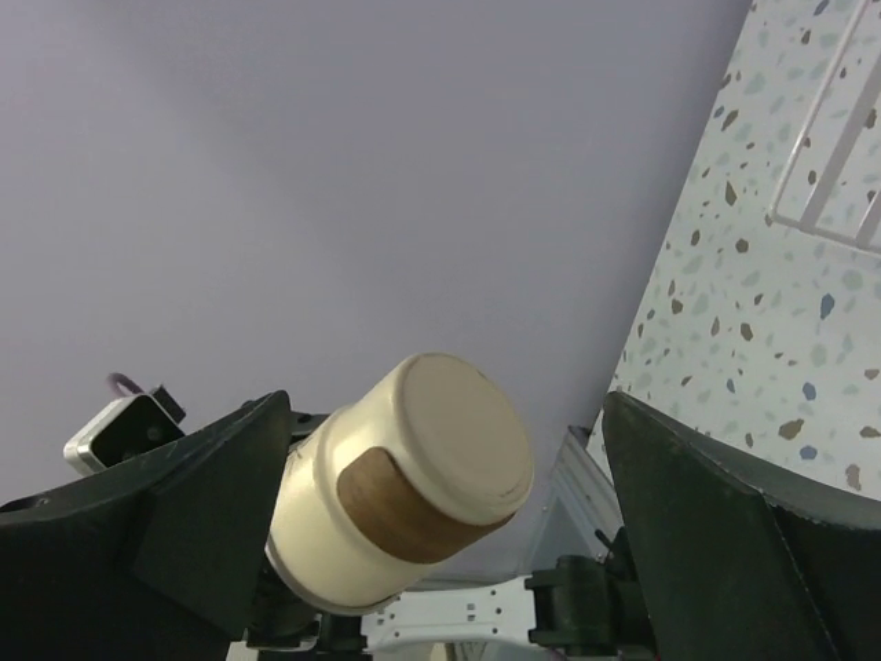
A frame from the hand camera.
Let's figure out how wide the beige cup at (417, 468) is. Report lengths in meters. 0.066m.
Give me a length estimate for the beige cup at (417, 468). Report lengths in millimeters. 106mm.
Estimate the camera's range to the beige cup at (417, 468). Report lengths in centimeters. 16.4cm.
